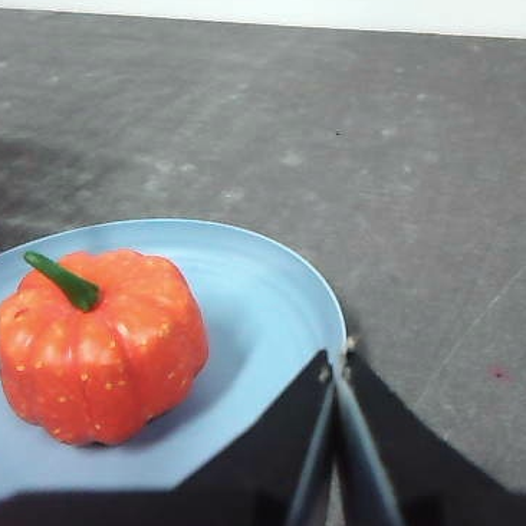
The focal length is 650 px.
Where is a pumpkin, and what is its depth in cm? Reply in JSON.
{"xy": [99, 332], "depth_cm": 23.8}
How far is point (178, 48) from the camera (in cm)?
69.2
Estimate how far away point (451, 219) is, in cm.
40.4
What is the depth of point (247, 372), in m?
0.293
